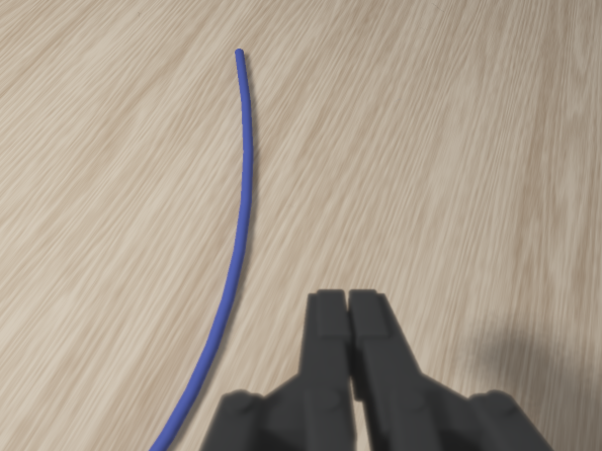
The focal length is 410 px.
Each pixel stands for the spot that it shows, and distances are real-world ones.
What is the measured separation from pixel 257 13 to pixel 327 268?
200mm

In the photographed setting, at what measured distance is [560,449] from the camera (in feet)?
0.57

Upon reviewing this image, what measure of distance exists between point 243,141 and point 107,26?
13.9cm

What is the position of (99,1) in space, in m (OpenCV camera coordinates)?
(-0.143, -0.159, 0.293)

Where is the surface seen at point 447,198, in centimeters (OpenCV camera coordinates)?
(8.3, -1.5, 23.1)

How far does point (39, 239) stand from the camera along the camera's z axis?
0.21m

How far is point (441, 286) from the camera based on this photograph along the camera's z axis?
0.678 ft

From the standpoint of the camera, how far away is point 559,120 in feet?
0.86

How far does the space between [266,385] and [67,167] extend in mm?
161

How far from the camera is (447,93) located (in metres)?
0.27

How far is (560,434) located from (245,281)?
0.15 metres

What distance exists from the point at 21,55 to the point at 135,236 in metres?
0.16

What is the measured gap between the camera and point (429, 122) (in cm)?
25.6

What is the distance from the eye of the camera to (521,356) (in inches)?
7.58

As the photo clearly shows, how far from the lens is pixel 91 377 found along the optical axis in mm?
179

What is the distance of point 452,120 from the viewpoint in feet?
0.85

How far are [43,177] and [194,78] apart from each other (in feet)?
0.35

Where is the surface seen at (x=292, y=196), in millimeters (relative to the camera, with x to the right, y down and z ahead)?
(-4, -16, 226)
